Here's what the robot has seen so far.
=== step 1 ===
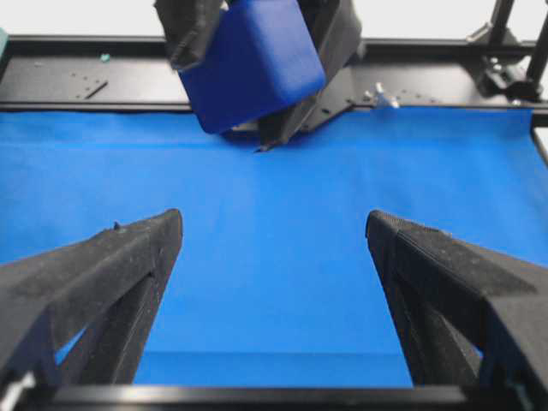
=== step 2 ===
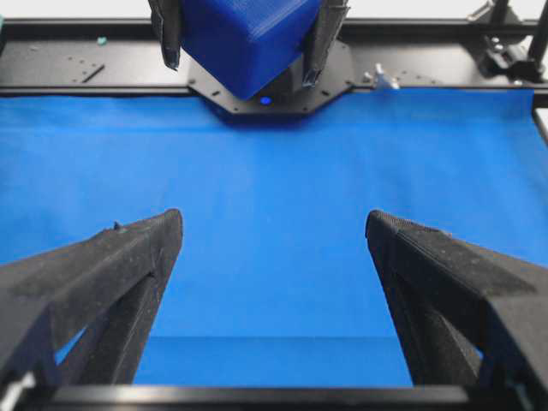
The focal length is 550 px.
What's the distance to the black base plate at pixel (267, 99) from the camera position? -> Roughly 0.621 metres.
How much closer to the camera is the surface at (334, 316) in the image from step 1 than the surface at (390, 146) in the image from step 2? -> 0.138 metres.
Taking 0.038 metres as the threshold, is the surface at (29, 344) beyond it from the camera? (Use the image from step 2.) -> Yes.
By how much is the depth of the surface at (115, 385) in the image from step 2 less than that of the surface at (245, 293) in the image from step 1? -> 0.359 metres.
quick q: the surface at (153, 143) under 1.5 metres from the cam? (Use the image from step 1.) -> Yes.
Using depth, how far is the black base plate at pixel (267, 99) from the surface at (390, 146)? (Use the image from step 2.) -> Roughly 0.148 metres.
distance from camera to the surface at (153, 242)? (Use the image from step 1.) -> Roughly 0.139 metres.
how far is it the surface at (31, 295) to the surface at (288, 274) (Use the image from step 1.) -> Roughly 0.409 metres.
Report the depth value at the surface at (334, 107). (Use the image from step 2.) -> Roughly 0.633 metres.
